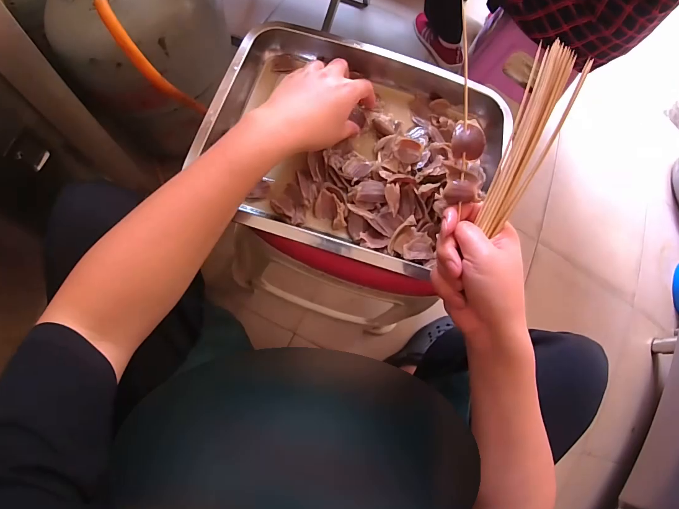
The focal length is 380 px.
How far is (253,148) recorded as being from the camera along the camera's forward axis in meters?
0.302

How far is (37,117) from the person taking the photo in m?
0.370

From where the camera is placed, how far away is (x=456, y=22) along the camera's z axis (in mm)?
942

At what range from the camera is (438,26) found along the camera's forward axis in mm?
968

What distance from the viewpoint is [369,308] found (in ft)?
2.932

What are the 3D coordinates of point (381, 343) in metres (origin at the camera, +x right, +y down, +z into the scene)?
(0.102, 0.214, 0.895)

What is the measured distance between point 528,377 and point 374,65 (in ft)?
1.363

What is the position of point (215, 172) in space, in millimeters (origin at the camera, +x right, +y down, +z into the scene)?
(-98, -64, 286)

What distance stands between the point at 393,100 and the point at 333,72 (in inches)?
4.97

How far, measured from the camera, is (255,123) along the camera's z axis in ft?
1.031

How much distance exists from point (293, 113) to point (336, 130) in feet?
0.175

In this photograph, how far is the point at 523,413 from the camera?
0.949 ft

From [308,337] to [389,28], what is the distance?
3.144ft

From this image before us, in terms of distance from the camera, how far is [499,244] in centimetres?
30.3

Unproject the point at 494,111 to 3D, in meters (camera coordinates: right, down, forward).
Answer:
(0.206, -0.178, 0.441)

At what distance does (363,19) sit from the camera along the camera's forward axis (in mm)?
1081
